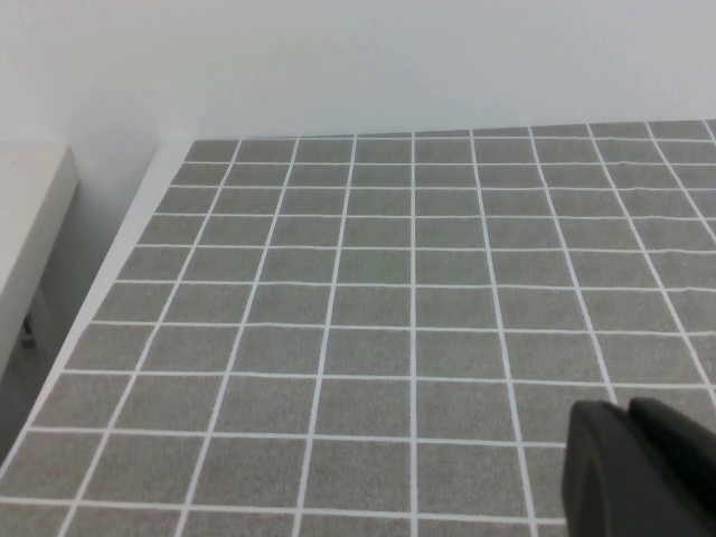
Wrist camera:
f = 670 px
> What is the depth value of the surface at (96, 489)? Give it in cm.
30.9 cm.
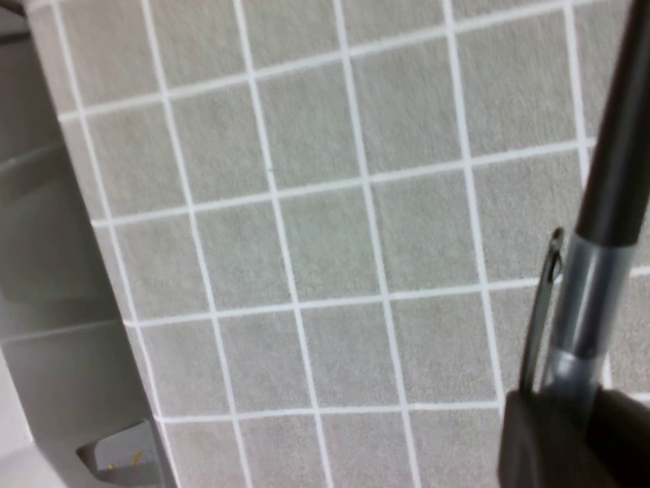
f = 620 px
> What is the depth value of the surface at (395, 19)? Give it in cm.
22.9 cm.
